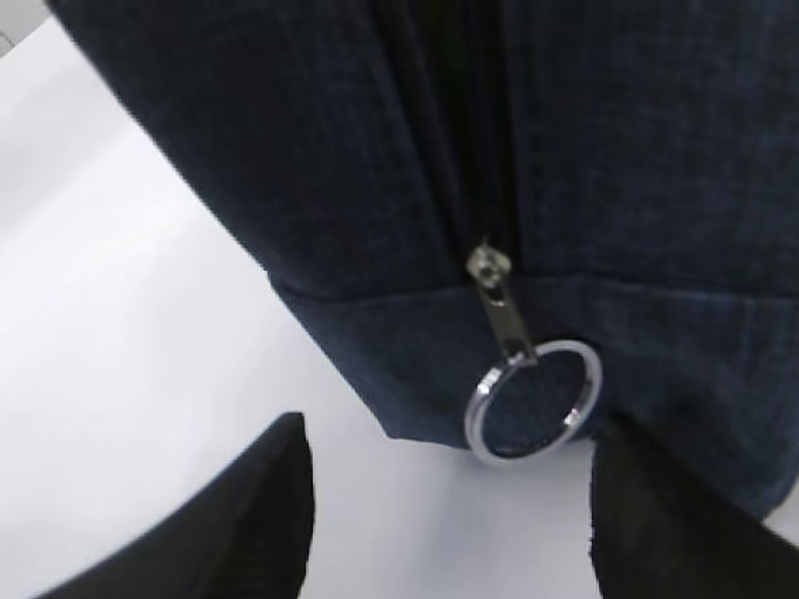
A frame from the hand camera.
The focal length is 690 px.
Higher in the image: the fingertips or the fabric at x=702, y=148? the fabric at x=702, y=148
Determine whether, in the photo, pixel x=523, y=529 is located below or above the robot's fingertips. below
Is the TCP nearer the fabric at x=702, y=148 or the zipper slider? the zipper slider
